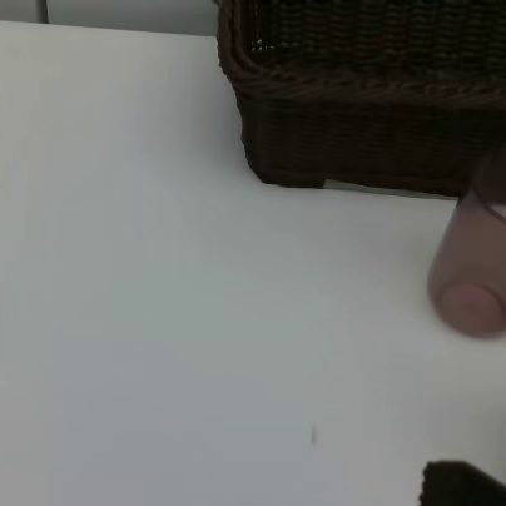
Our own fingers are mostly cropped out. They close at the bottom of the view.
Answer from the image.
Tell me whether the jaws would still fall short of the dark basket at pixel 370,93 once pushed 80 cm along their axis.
no
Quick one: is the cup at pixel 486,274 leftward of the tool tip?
no
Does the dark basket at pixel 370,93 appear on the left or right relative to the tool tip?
Right, as far as I can tell.
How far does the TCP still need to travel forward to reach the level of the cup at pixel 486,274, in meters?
Roughly 0.288 m.
